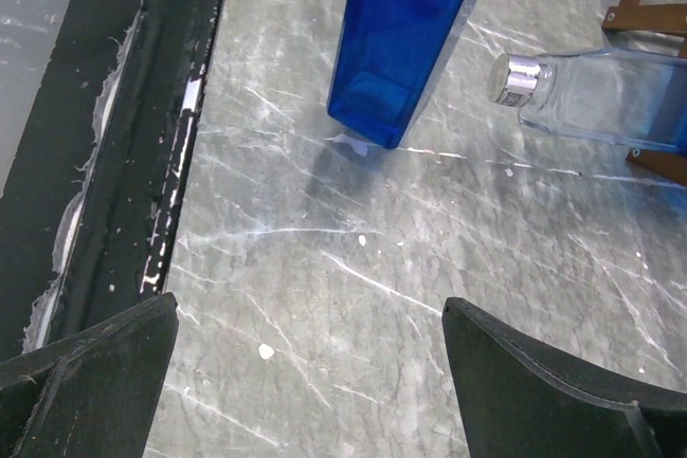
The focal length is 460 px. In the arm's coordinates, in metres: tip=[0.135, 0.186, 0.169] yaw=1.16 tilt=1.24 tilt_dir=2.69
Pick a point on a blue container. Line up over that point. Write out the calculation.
Blue container: at (396, 31)
Going straight down, the gripper lands at: (285, 368)
Offset right in the image: about 0.052 m
Offset up in the image: about 0.174 m
Image right, in the arm's axes = (cos(yaw), sin(yaw)) = (cos(1.16), sin(1.16)) = (0.399, 0.917)
Image up, in the arm's axes = (-sin(yaw), cos(yaw)) = (-0.917, 0.399)
Move = offset right * image right + offset up * image up = 0.052 * (0.399, 0.917) + 0.174 * (-0.917, 0.399) = (-0.139, 0.117) m
Goal = tip + move = (0.135, 0.186) + (-0.139, 0.117) = (-0.004, 0.303) m
Length of the move = sqrt((-0.139)^2 + 0.117^2) = 0.182 m
Lined up before moving (within 0.02 m)? 0.182 >= 0.02, so no
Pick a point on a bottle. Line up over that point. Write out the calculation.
Bottle: at (617, 95)
Going straight down, the gripper lands at: (285, 368)
Offset right in the image: about 0.218 m
Offset up in the image: about 0.177 m
Image right, in the arm's axes = (cos(yaw), sin(yaw)) = (cos(1.16), sin(1.16)) = (0.399, 0.917)
Image up, in the arm's axes = (-sin(yaw), cos(yaw)) = (-0.917, 0.399)
Move = offset right * image right + offset up * image up = 0.218 * (0.399, 0.917) + 0.177 * (-0.917, 0.399) = (-0.075, 0.271) m
Goal = tip + move = (0.135, 0.186) + (-0.075, 0.271) = (0.060, 0.457) m
Length of the move = sqrt((-0.075)^2 + 0.271^2) = 0.281 m
Lined up before moving (within 0.02 m)? 0.281 >= 0.02, so no
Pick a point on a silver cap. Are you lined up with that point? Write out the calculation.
Silver cap: at (517, 69)
Going straight down, the gripper lands at: (285, 368)
Offset right in the image: about 0.145 m
Offset up in the image: about 0.190 m
Image right, in the arm's axes = (cos(yaw), sin(yaw)) = (cos(1.16), sin(1.16)) = (0.399, 0.917)
Image up, in the arm's axes = (-sin(yaw), cos(yaw)) = (-0.917, 0.399)
Move = offset right * image right + offset up * image up = 0.145 * (0.399, 0.917) + 0.190 * (-0.917, 0.399) = (-0.116, 0.209) m
Goal = tip + move = (0.135, 0.186) + (-0.116, 0.209) = (0.019, 0.395) m
Length of the move = sqrt((-0.116)^2 + 0.209^2) = 0.239 m
Lined up (within 0.02 m)? 0.239 >= 0.02, so no
